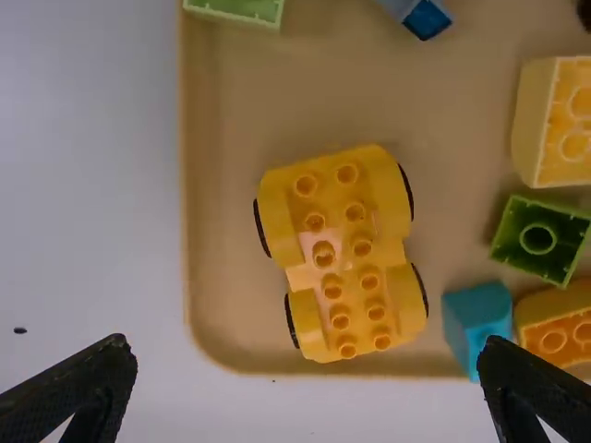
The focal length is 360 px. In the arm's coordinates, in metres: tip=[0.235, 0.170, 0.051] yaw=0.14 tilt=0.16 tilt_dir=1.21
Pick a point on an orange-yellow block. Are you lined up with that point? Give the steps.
Orange-yellow block: at (557, 323)
Going straight down, the gripper lands at: (293, 265)
Offset right in the picture ≈ 0.126 m
Offset up in the picture ≈ -0.037 m
Picture right, in the arm's axes = (cos(yaw), sin(yaw)) = (cos(0.14), sin(0.14)) = (0.990, 0.140)
Picture up, in the arm's axes = (-sin(yaw), cos(yaw)) = (-0.140, 0.990)
Move = offset right × picture right + offset up × picture up = 0.126 × (0.990, 0.140) + (-0.037) × (-0.140, 0.990) = (0.130, -0.019) m
Goal = tip + move = (0.235, 0.170) + (0.130, -0.019) = (0.365, 0.151) m
Length of the move = √(0.130² + (-0.019)²) = 0.131 m
Lined up (within 0.02 m)? 0.131 ≥ 0.02, so no
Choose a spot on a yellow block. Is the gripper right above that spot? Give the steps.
Yellow block: at (559, 125)
Going straight down, the gripper lands at: (293, 265)
Offset right in the picture ≈ 0.106 m
Offset up in the picture ≈ 0.055 m
Picture right, in the arm's axes = (cos(yaw), sin(yaw)) = (cos(0.14), sin(0.14)) = (0.990, 0.140)
Picture up, in the arm's axes = (-sin(yaw), cos(yaw)) = (-0.140, 0.990)
Move = offset right × picture right + offset up × picture up = 0.106 × (0.990, 0.140) + 0.055 × (-0.140, 0.990) = (0.097, 0.069) m
Goal = tip + move = (0.235, 0.170) + (0.097, 0.069) = (0.332, 0.239) m
Length of the move = √(0.097² + 0.069²) = 0.119 m
Lined up (within 0.02 m)? 0.119 ≥ 0.02, so no
